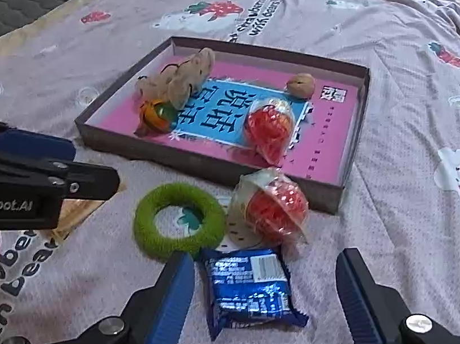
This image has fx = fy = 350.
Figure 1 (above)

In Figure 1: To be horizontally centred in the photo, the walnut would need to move left.
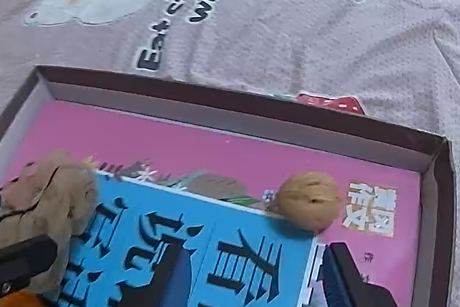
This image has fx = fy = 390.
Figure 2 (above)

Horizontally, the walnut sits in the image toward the right.
